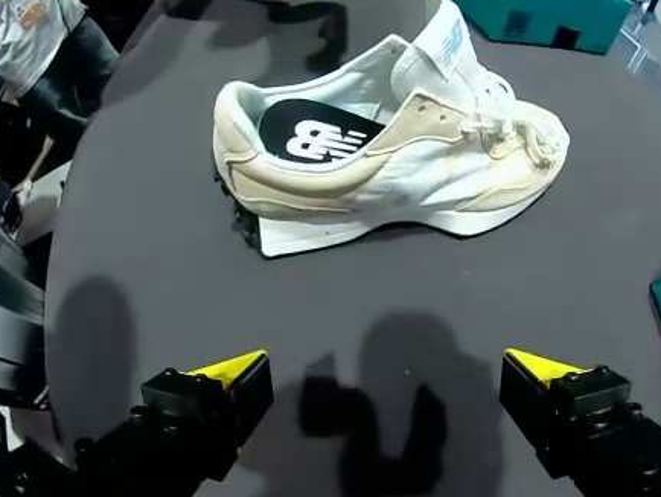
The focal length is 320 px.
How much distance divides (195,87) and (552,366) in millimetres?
437

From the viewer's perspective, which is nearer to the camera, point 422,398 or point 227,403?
point 227,403

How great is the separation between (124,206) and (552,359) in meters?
0.412

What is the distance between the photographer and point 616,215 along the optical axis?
23.5cm

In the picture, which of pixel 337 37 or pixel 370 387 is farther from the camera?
pixel 337 37

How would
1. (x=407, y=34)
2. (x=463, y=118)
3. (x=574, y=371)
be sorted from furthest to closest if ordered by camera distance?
(x=407, y=34) → (x=463, y=118) → (x=574, y=371)

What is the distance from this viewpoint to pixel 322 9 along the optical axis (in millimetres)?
417

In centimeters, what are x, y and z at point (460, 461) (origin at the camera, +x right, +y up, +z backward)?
(8.3, -14.8, -17.4)

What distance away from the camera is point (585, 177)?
0.256m

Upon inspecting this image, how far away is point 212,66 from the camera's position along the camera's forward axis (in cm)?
36.7

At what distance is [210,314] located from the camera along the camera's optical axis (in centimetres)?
23.3

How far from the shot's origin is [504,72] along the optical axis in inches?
12.99

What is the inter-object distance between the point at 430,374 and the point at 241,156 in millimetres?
183

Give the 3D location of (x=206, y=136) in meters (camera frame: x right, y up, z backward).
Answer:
(-0.134, 0.115, -0.310)

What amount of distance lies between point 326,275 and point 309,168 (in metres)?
0.091

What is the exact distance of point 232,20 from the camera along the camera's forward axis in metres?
0.428

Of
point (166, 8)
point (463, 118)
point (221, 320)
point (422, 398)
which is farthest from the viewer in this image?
point (166, 8)

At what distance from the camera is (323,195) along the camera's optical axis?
0.187 m

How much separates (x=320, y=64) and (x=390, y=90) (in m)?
0.189

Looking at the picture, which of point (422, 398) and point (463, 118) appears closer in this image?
point (463, 118)

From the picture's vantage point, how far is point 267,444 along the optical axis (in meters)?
0.191

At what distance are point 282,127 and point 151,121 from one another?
0.820 feet

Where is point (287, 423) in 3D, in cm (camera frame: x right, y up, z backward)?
(-3.4, -11.8, -19.7)
